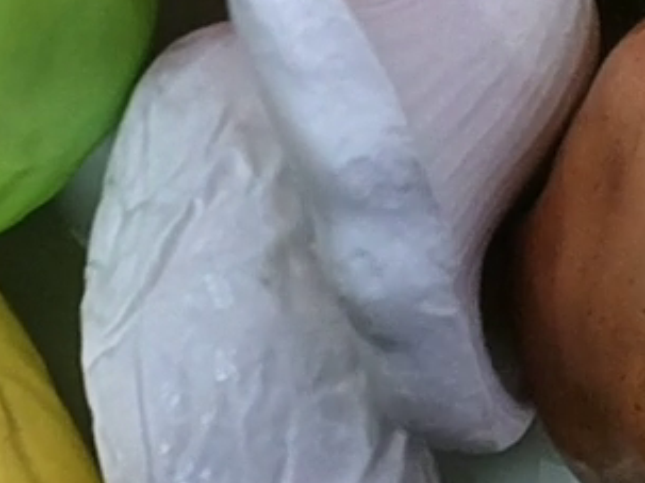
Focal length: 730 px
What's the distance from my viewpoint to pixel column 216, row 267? 0.088 m
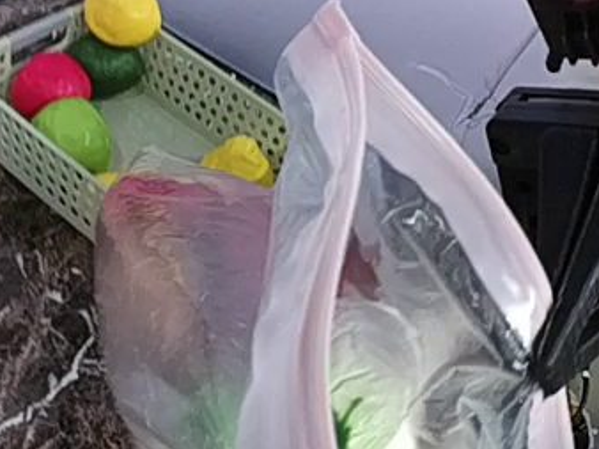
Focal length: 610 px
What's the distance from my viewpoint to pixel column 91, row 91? 0.596 m
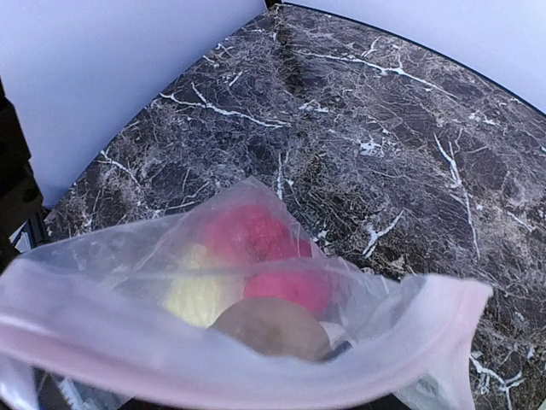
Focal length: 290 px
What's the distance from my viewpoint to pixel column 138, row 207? 0.412 m
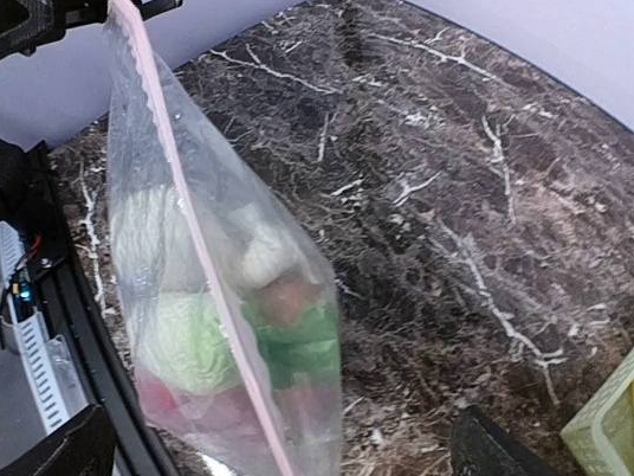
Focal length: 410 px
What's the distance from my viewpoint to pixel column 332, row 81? 0.569 m
